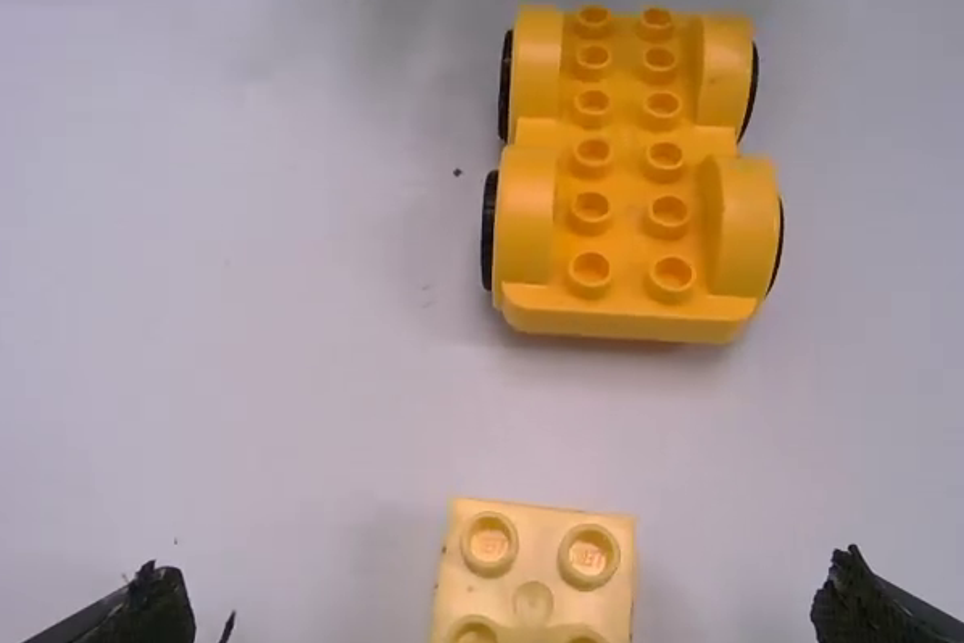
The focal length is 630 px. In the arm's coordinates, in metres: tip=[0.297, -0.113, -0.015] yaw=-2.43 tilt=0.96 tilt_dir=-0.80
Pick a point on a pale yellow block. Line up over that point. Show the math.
Pale yellow block: at (527, 629)
Where the gripper would land: (498, 609)
Offset right in the picture ≈ 0.004 m
Offset up in the picture ≈ -0.003 m
Picture right, in the arm's axes = (cos(yaw), sin(yaw)) = (cos(-2.43), sin(-2.43)) = (-0.757, -0.653)
Picture up, in the arm's axes = (-sin(yaw), cos(yaw)) = (0.653, -0.757)
Move = offset right × picture right + offset up × picture up = 0.004 × (-0.757, -0.653) + (-0.003) × (0.653, -0.757) = (-0.005, 0.000) m
Target = tip + move = (0.297, -0.113) + (-0.005, 0.000) = (0.292, -0.113) m
Length of the move = √((-0.005)² + 0.000²) = 0.005 m
Lined up already (within 0.02 m)? 0.005 < 0.02, so yes
